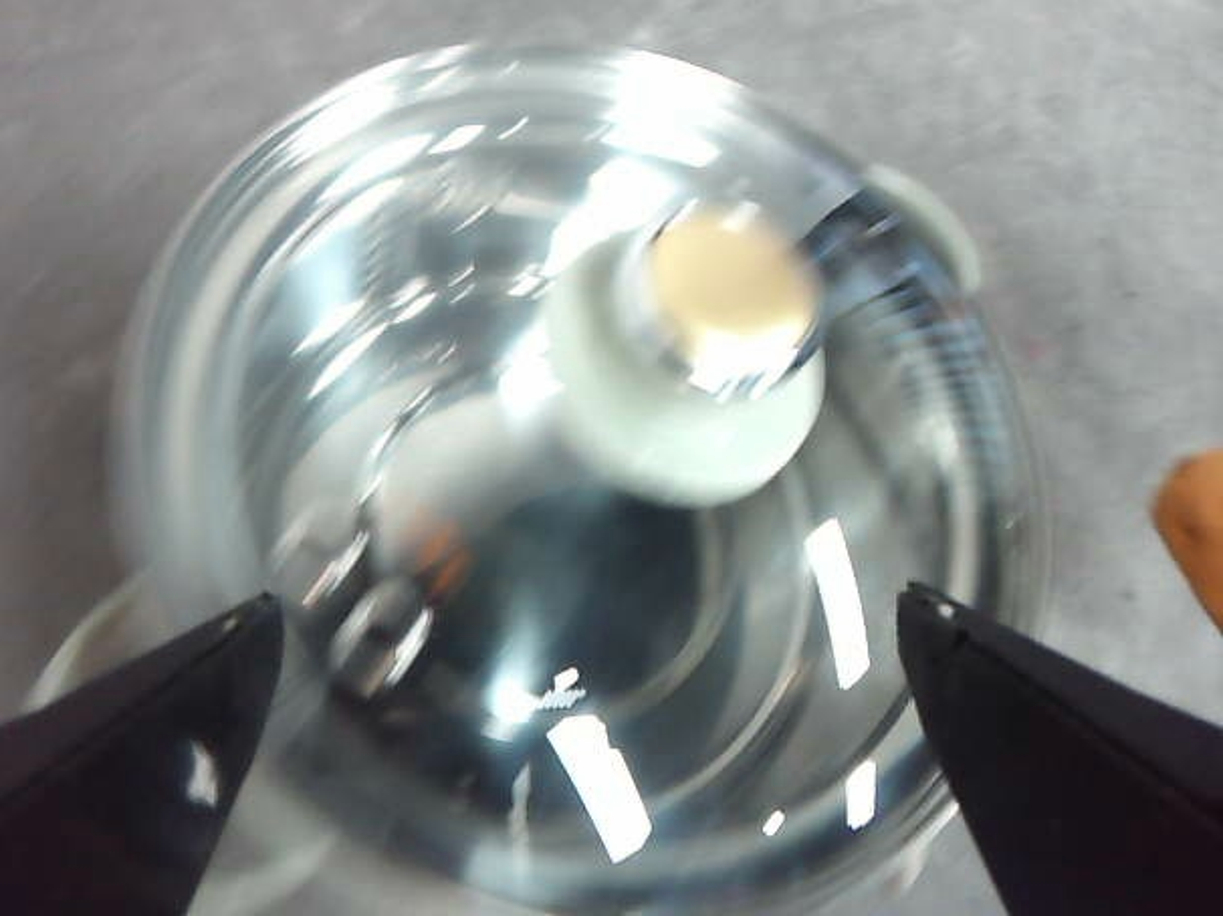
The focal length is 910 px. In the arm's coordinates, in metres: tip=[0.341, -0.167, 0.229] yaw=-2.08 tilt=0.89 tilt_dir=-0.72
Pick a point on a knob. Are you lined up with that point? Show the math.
Knob: pixel (699, 352)
Where the gripper would land if lowered vertically: (437, 810)
Offset right in the image ~ 0.028 m
Offset up in the image ~ 0.064 m
Image right, in the arm's axes = (cos(yaw), sin(yaw)) = (cos(-2.08), sin(-2.08)) = (-0.487, -0.873)
Image up, in the arm's axes = (-sin(yaw), cos(yaw)) = (0.873, -0.487)
Move = offset right * image right + offset up * image up = 0.028 * (-0.487, -0.873) + 0.064 * (0.873, -0.487) = (0.042, -0.056) m
New position = tip + move = (0.341, -0.167) + (0.042, -0.056) = (0.383, -0.223) m
Length of the move = sqrt(0.042**2 + (-0.056)**2) = 0.070 m
Lined up (within 0.02 m)? 0.070 >= 0.02, so no
